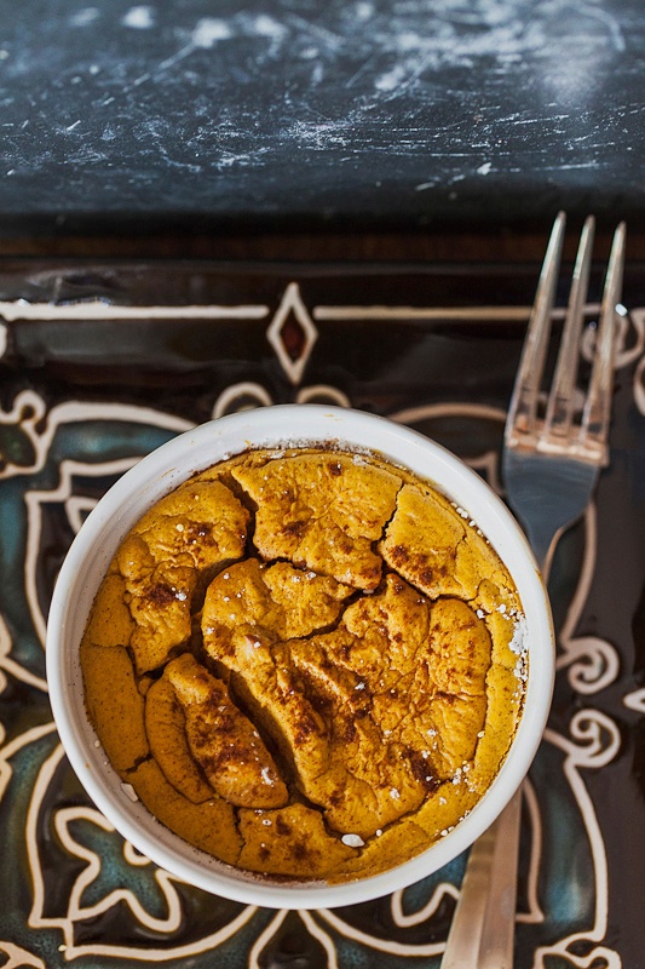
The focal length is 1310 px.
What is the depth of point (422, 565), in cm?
24.6
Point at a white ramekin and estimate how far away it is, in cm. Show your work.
Position in the image: (160, 485)
Edge pixels: (102, 808), (461, 463)
Size in the image = sqrt((461 - 102)**2 + (808 - 463)**2) = 498 px
True size ~ 9.3 cm
Distance from the camera = focal length * true size / size in the image = 1310 * 9.3 / 498 = 24.5 cm
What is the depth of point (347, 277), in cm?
27.2
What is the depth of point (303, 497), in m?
0.25
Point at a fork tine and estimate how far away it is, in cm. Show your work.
Position in the image: (603, 355)
Edge pixels: (593, 449), (622, 222)
Size in the image = sqrt((622 - 593)**2 + (449 - 222)**2) = 229 px
True size ~ 4.6 cm
Distance from the camera = focal length * true size / size in the image = 1310 * 4.6 / 229 = 26.3 cm
